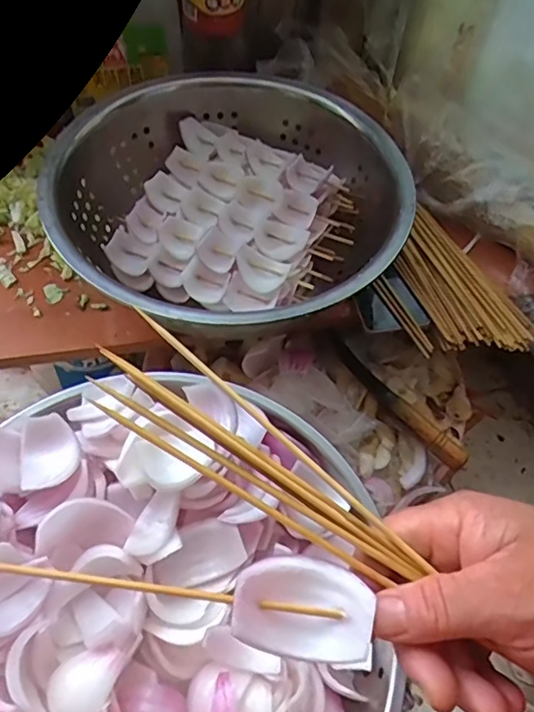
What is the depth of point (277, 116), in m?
0.51
